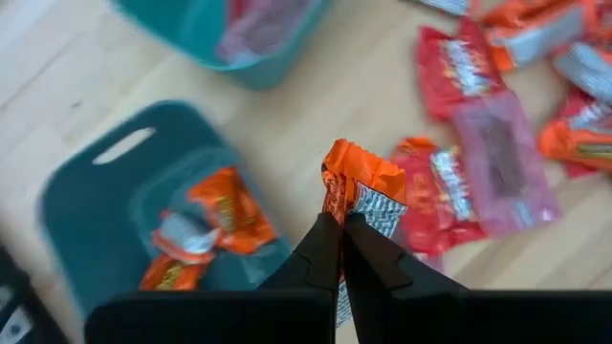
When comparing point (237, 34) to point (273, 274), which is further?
point (237, 34)

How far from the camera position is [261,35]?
280mm

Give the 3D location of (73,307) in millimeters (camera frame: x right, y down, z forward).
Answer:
(-227, 128, 295)

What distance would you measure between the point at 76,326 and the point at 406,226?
12.66 inches

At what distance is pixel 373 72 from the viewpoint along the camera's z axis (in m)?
0.278

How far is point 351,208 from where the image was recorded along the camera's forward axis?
102 millimetres

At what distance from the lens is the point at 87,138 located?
1.019 feet

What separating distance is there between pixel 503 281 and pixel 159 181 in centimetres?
31.1

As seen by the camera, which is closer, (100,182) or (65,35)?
(100,182)

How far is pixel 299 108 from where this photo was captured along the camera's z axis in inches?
11.19

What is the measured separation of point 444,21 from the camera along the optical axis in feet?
0.899

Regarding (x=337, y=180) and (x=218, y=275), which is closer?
(x=337, y=180)

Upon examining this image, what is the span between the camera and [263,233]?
25.0 cm

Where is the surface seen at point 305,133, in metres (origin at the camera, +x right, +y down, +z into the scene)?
(-0.003, -0.037, 0.281)

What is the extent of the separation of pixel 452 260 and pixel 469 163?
80mm

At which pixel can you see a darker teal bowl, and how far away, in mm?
[86,200], 250 mm

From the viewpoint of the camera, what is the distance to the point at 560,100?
25.5 centimetres

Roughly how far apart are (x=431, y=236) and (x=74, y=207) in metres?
0.283
